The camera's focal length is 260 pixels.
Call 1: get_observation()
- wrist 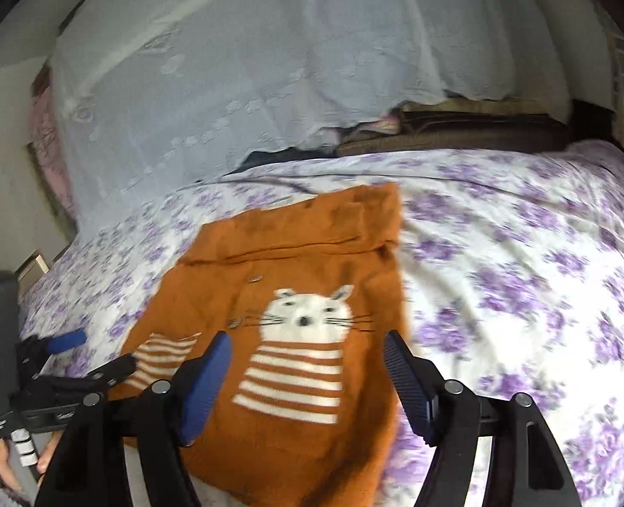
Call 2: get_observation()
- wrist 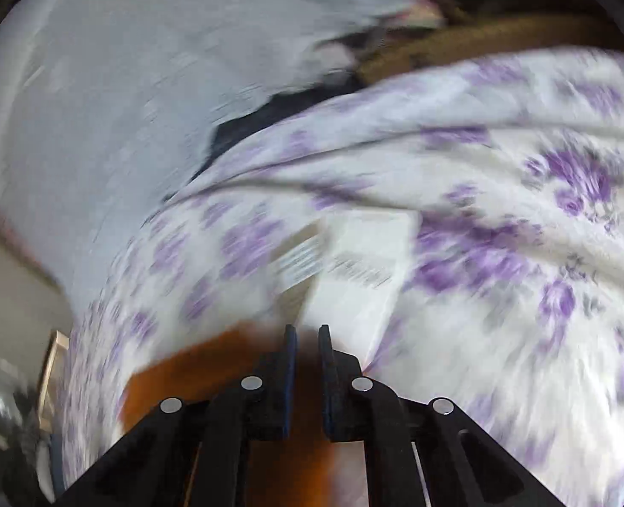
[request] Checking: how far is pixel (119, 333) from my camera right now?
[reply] approximately 285 millimeters
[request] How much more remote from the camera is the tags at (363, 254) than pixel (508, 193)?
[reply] approximately 42 millimeters
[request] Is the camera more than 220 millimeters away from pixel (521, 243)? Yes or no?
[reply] no
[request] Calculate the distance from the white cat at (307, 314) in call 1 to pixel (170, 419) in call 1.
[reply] approximately 157 millimeters
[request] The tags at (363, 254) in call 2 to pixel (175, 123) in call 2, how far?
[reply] approximately 444 millimeters
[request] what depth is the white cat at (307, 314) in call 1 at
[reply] approximately 210 millimeters
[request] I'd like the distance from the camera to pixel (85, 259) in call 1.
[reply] approximately 608 millimeters
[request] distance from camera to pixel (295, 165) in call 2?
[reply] approximately 199 millimeters
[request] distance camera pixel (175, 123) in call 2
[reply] approximately 392 millimeters
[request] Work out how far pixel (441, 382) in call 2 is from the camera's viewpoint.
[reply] approximately 87 millimeters
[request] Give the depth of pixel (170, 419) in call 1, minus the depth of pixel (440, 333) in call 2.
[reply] -41 millimeters
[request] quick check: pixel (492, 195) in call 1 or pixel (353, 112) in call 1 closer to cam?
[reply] pixel (492, 195) in call 1
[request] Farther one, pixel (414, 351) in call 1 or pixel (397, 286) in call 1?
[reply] pixel (397, 286) in call 1
